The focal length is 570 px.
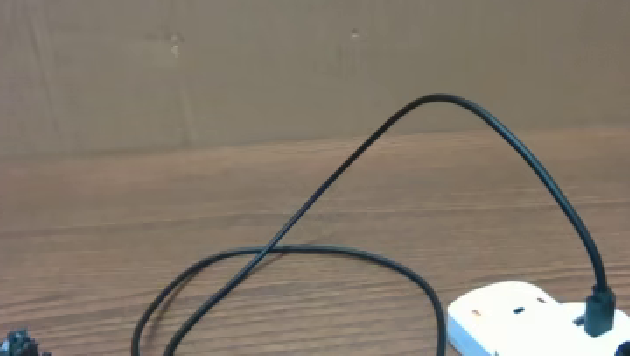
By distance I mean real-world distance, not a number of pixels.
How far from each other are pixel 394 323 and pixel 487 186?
188 millimetres

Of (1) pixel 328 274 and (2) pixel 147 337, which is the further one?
(1) pixel 328 274

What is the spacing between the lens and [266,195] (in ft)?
1.684

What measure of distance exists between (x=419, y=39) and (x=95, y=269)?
1.205 feet

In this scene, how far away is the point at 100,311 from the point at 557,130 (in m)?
0.460

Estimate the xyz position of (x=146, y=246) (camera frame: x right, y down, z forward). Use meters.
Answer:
(-0.134, 0.054, 0.460)

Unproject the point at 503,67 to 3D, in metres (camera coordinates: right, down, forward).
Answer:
(0.195, -0.114, 0.577)

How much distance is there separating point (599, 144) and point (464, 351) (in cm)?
32.1

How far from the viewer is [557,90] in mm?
583

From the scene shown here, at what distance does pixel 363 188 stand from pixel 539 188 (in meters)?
0.152

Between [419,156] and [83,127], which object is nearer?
[419,156]

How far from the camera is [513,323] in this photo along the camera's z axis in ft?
0.942

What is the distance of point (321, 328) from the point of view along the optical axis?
35.7cm

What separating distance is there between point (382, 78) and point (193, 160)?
0.707ft

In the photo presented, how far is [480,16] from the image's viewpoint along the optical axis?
0.555m

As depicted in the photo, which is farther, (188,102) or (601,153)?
(188,102)

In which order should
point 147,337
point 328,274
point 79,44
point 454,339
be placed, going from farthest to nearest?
point 79,44 > point 328,274 > point 147,337 > point 454,339

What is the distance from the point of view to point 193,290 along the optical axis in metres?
0.405

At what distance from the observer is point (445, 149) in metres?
0.562

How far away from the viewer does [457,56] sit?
0.575 m

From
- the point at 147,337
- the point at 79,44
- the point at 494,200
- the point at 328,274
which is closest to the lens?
the point at 147,337

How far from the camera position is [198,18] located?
574 mm

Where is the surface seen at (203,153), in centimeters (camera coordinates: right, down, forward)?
(-11.8, -2.6, 61.1)
